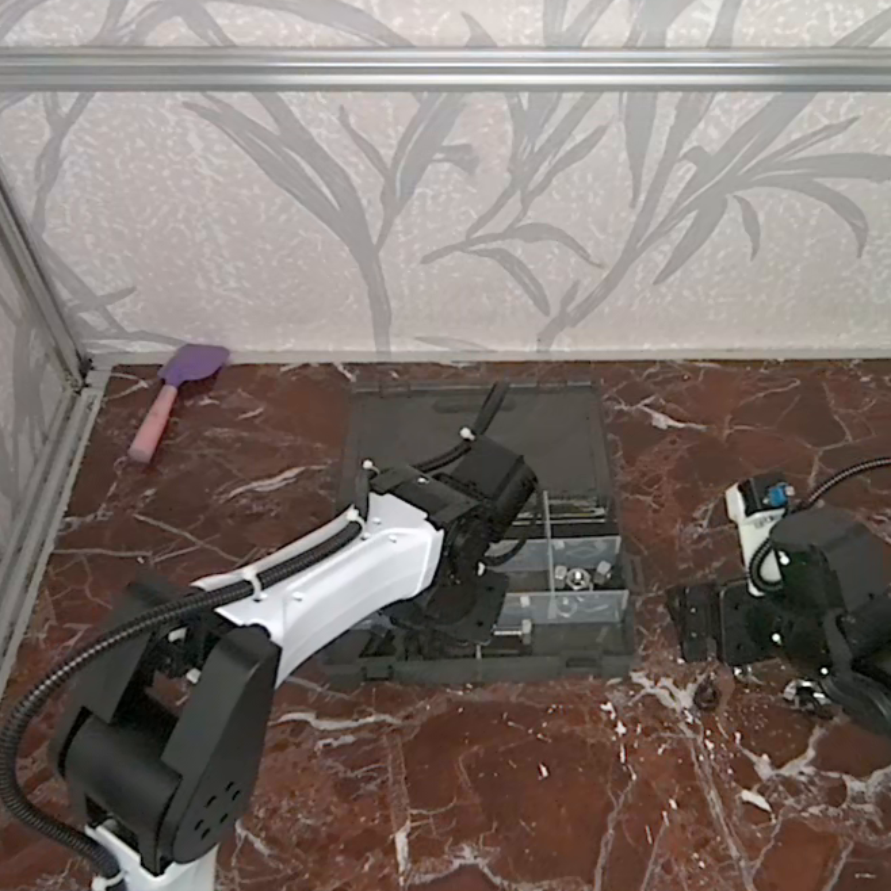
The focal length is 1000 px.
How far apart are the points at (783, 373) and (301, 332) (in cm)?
60.4
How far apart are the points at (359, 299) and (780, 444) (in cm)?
53.5
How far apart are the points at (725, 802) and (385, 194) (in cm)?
71.3
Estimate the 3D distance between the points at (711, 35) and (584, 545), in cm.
51.9
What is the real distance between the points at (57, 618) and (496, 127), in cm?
67.5
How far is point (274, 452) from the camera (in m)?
1.153
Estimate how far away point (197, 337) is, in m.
1.265
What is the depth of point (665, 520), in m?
1.082
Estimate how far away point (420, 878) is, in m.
0.850
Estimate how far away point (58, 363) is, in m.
1.239
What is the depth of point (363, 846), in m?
0.868
